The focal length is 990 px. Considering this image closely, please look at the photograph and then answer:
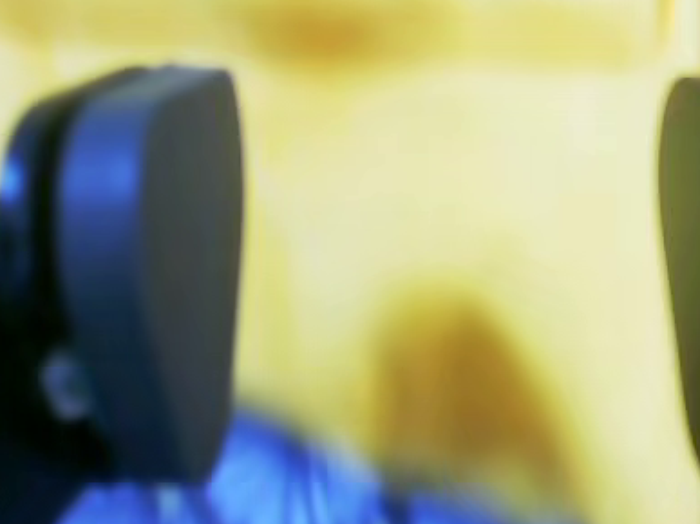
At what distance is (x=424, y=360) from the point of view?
0.538 feet

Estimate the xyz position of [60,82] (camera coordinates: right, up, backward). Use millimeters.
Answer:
(-49, 31, -173)

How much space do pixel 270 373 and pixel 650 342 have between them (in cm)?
6.3

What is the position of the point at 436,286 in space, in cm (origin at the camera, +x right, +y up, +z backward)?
(1.5, -0.4, -16.4)

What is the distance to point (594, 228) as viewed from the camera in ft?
0.52

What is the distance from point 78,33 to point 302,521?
91 millimetres

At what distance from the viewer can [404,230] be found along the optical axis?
6.48 inches

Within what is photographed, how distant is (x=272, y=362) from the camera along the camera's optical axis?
168 mm

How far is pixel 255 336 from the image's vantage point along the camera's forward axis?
0.17m

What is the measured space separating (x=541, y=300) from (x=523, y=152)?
25mm

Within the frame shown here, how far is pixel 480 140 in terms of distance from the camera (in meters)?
0.16

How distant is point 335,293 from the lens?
0.17 meters

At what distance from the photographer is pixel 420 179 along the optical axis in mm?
164

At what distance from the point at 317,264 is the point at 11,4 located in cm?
7.0

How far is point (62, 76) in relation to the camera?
17.3 cm

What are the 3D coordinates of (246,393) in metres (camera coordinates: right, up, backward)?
(-0.016, -0.021, -0.168)
